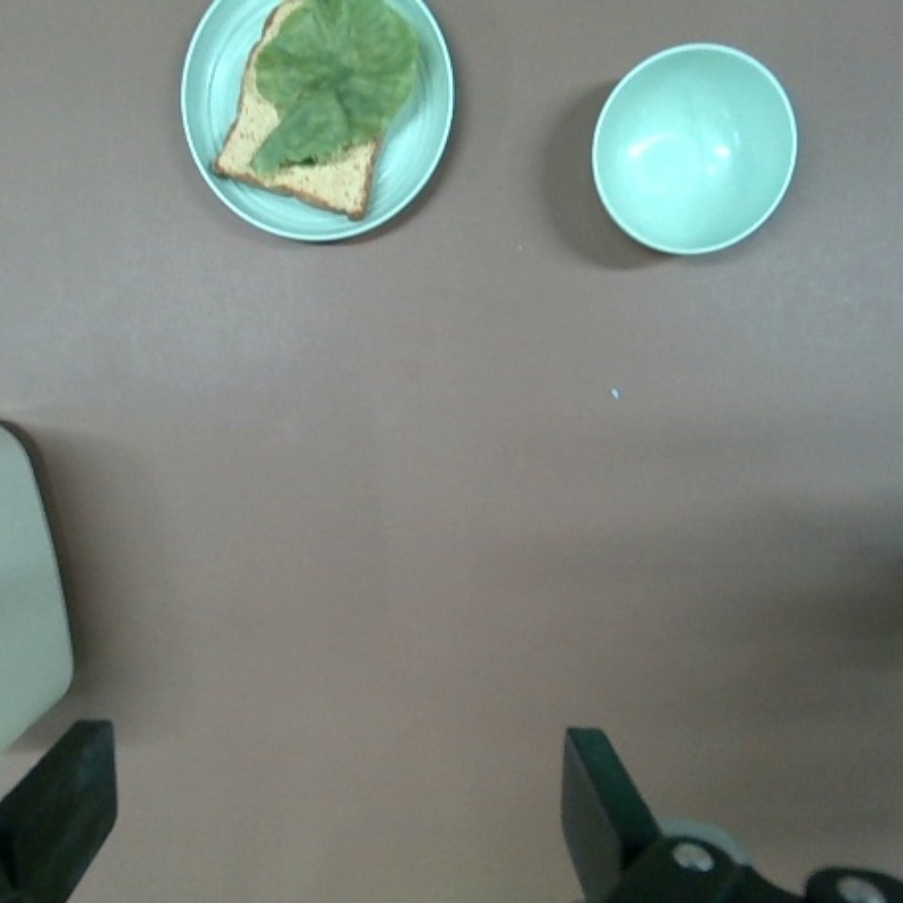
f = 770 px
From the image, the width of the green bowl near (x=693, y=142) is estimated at one hundred thirty-four millimetres.
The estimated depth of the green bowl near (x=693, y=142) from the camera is five hundred forty-five millimetres.
